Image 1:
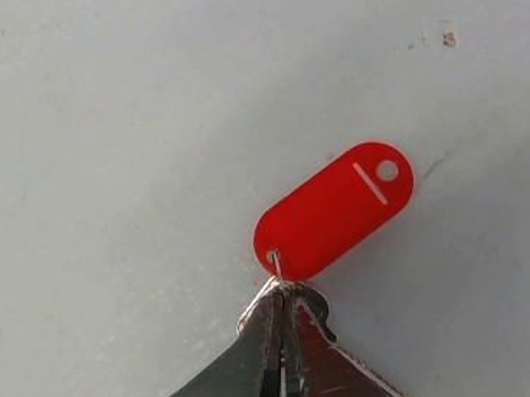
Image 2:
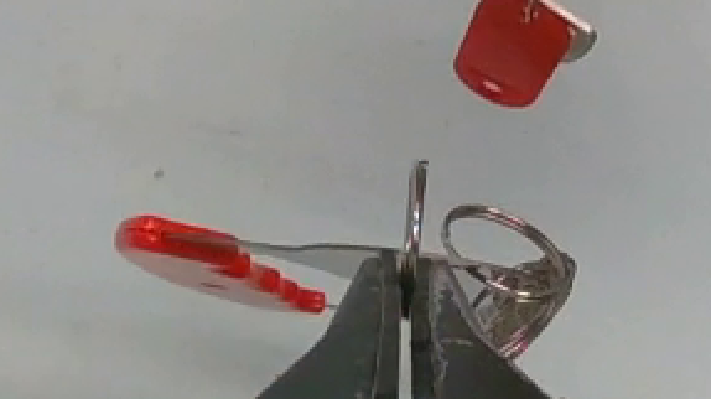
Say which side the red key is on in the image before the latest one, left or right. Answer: right
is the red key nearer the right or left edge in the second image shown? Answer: right
